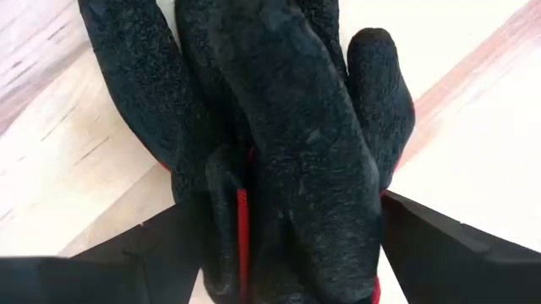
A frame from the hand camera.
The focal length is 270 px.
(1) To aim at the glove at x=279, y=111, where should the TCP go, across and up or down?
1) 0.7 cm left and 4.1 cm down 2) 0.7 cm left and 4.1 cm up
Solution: 2
